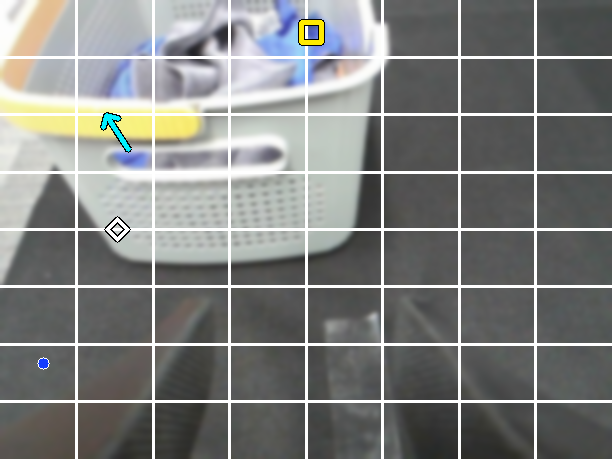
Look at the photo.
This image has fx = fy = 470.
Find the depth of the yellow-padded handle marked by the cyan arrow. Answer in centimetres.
28.4 cm

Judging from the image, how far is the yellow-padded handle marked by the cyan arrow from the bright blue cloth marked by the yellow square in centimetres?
38.5 cm

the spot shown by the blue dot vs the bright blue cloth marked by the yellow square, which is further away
the bright blue cloth marked by the yellow square

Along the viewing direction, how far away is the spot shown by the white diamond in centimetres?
38.5 cm

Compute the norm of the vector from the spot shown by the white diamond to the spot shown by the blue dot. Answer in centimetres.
11.8 cm

